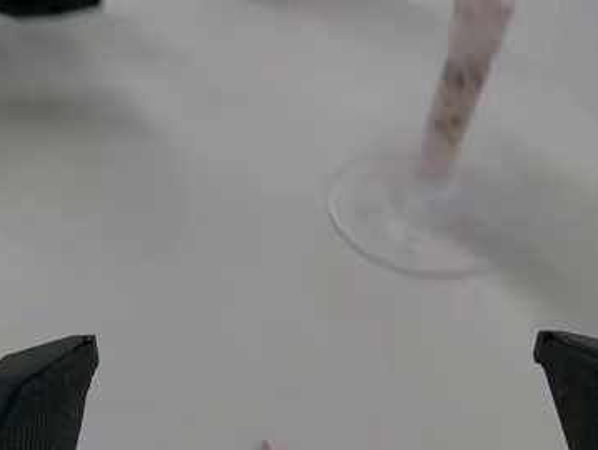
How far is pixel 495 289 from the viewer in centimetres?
22.1

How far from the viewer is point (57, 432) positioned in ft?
0.265

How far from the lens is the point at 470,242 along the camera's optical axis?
0.781 ft

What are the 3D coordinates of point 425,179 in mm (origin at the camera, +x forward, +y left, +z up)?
(262, -48, 17)

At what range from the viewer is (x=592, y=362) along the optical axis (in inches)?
3.54

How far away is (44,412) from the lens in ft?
0.250

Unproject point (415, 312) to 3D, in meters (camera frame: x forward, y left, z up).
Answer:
(0.209, -0.036, -0.028)

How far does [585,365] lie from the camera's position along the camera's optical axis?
92 millimetres

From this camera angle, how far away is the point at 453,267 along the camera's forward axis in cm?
22.7

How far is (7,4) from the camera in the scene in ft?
0.858

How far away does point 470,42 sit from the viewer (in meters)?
0.212
